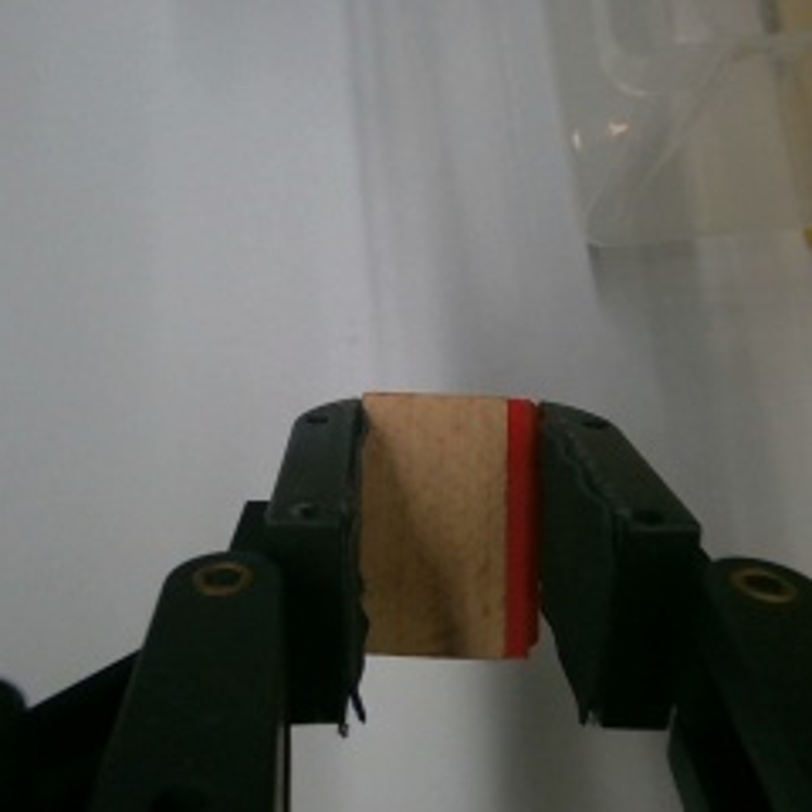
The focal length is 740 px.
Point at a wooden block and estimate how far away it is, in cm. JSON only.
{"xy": [444, 519], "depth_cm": 8.5}
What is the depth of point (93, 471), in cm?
19.9
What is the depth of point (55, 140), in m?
0.218
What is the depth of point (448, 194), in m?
0.217
